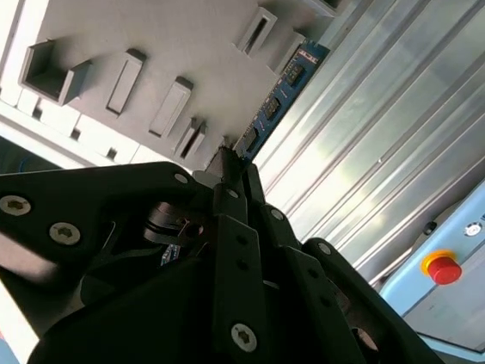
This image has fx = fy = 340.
**With the least rotation, the arm should get the grey holder at (54, 84) off the edge of the image. Should the camera yaw left or right?
Options: left | right**
right

**Would panning the wrist camera slightly left bring the grey holder at (54, 84) nearer the image centre?
Options: no | yes**
yes

**Which half of the picture would contain the red button at (445, 270), right or left, after a flip that keeps the top and bottom edges where they are?
Options: left | right**
left

